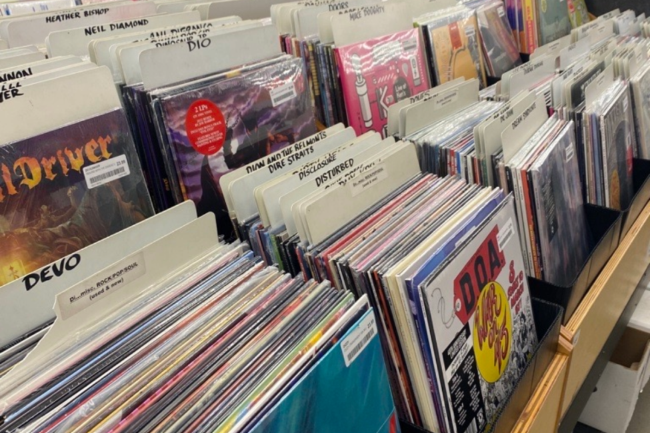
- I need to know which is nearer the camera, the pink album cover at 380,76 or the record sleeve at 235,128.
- The record sleeve
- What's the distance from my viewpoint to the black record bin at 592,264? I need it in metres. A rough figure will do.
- 1.5 meters
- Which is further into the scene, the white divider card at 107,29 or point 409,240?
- The white divider card at 107,29
